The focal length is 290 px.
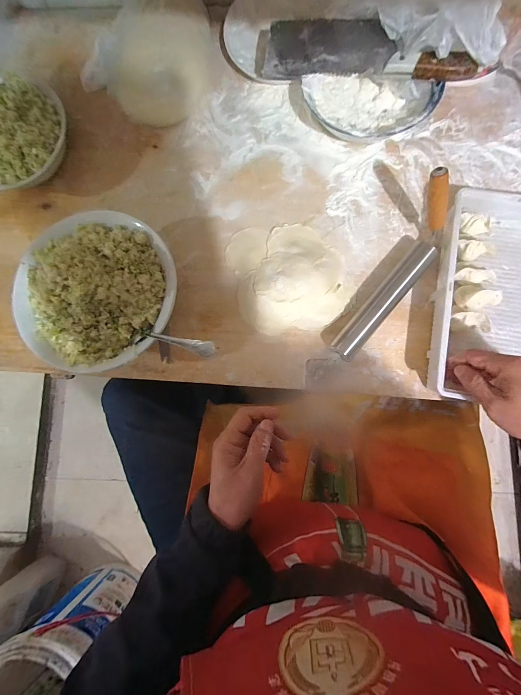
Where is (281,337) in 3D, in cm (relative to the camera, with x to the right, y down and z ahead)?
(3.1, -1.5, 43.3)

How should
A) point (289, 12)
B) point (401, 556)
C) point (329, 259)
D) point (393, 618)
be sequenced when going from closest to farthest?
point (393, 618), point (401, 556), point (329, 259), point (289, 12)

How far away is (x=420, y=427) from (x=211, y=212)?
1.566 ft

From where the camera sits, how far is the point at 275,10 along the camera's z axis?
50.3 cm

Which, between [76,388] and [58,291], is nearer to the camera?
[58,291]

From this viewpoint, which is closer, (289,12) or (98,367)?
(98,367)

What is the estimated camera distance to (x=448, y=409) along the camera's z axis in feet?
1.498

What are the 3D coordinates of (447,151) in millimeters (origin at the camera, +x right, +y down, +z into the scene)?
(304, -318, 470)

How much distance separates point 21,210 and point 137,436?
0.431 meters

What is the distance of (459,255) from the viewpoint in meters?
0.411

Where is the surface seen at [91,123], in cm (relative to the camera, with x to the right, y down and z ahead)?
(-29.5, -39.1, 50.6)

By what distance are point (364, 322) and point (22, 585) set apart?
121.5cm

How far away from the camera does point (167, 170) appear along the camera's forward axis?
1.607ft

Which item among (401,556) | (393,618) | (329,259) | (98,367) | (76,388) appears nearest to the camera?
(393,618)

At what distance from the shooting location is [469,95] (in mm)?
482

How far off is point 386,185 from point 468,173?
0.131m

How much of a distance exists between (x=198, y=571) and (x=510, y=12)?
2.481ft

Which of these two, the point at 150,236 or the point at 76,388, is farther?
the point at 76,388

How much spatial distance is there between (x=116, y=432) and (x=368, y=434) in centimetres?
41.5

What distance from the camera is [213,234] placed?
18.21 inches

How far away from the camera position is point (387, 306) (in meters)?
0.405

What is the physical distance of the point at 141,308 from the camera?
388mm

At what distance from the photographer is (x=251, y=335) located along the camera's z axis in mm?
436
